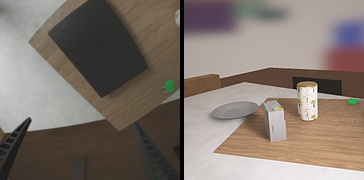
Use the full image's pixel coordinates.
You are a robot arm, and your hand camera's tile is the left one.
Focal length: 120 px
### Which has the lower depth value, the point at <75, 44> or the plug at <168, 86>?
The point at <75, 44>

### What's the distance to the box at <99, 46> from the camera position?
About 267 millimetres

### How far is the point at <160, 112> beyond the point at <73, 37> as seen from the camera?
About 964 millimetres

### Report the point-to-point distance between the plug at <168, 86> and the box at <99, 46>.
About 267 millimetres

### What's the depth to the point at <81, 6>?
About 224 millimetres

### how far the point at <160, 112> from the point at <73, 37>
About 1352 millimetres

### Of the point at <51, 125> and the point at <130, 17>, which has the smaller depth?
The point at <130, 17>

